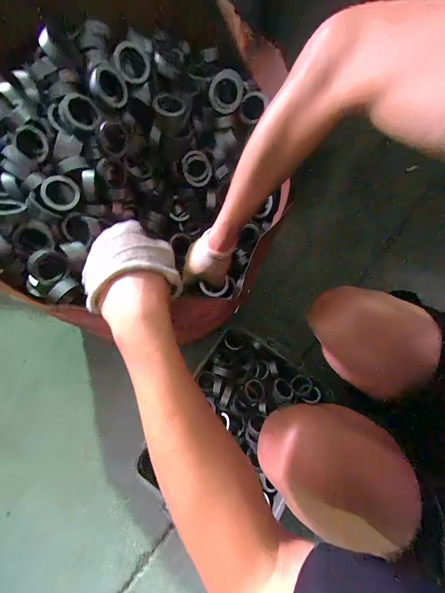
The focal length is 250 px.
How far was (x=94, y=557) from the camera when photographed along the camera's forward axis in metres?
0.561

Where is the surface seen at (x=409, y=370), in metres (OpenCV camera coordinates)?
(0.271, 0.108, 0.358)

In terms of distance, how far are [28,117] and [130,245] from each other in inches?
12.63

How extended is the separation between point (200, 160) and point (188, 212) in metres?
0.100

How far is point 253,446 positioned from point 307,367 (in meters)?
0.219

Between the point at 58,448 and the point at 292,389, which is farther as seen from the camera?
the point at 58,448

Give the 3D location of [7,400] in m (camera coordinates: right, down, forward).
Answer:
(-0.584, 0.282, 0.672)

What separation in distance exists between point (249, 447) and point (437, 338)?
0.403m

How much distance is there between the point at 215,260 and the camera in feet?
1.255

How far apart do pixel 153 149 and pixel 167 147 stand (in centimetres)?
2.7

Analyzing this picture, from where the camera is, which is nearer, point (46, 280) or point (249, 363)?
point (46, 280)

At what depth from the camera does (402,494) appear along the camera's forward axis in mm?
278

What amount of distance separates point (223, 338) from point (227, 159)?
0.397 metres

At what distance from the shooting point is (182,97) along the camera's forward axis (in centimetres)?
42.3

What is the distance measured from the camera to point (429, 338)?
1.166 feet

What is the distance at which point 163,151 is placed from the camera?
460 mm

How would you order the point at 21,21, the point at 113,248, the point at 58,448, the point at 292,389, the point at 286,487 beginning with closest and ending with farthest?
the point at 113,248 → the point at 286,487 → the point at 21,21 → the point at 292,389 → the point at 58,448

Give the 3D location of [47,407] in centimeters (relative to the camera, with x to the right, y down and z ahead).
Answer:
(-50.0, 31.7, 70.6)

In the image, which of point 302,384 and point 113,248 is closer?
point 113,248

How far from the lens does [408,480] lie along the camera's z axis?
0.936 ft

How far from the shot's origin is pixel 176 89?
41.7 cm

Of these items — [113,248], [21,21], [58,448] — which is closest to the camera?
[113,248]

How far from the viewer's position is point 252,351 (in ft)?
2.033
